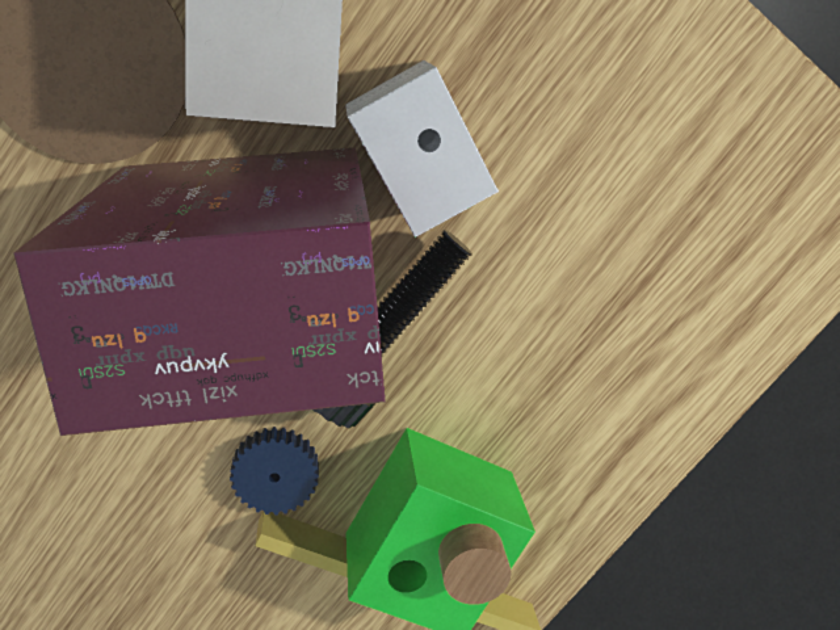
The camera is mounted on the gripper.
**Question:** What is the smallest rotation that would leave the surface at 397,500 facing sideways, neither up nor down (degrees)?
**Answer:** 0

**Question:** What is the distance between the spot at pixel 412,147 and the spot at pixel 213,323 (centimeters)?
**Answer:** 13.5

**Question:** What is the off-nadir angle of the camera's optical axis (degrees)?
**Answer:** 22

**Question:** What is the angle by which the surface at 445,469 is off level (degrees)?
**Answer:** 90

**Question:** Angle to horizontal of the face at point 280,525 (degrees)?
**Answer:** 90

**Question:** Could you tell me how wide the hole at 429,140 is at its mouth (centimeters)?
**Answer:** 1.1

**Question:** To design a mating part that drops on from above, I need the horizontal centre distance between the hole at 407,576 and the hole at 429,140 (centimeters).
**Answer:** 22.6

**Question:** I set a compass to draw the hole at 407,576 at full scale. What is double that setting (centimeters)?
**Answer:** 2.1

